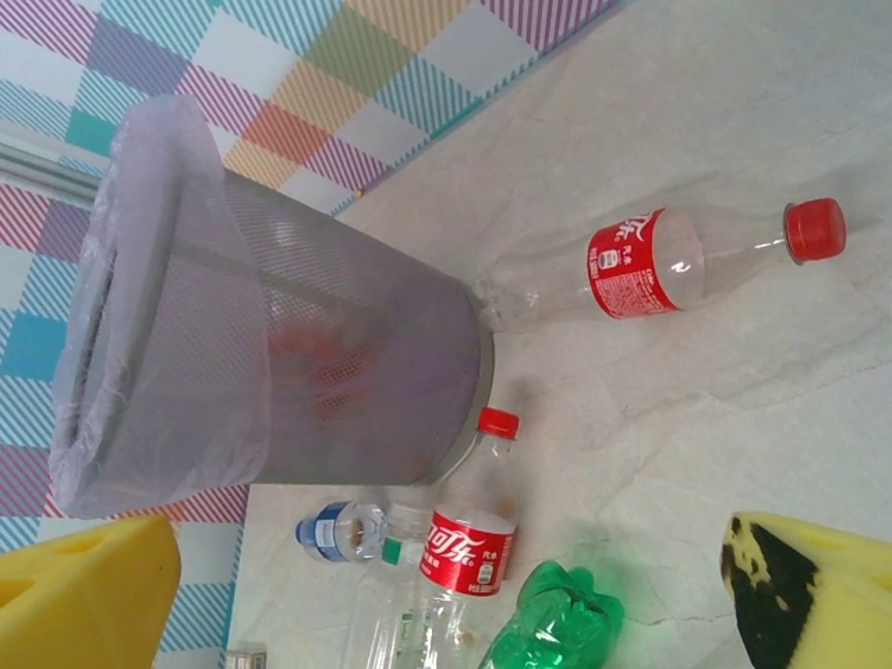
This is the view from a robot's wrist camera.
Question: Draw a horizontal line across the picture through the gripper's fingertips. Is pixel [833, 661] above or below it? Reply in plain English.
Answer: Pixel [833, 661] appears below the gripper's fingertips in the picture.

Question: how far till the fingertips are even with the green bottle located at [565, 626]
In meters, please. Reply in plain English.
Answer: Along where the gripper points, the separation between its tips and the green bottle located at [565, 626] is 0.138 m.

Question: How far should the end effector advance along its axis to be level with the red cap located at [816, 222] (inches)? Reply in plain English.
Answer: Counting only the direction the gripper points, the red cap located at [816, 222] is ahead of the jaw tips by 7.6 in.

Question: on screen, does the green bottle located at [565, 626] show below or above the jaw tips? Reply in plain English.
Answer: In the camera image, the green bottle located at [565, 626] is below the jaw tips.

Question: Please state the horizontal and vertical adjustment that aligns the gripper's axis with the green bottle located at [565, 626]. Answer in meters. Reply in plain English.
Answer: In the gripper's frame, pointing the fingers straight at the green bottle located at [565, 626] calls for a shift of 0.070 m right and 0.214 m down.

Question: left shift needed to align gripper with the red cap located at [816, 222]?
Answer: no

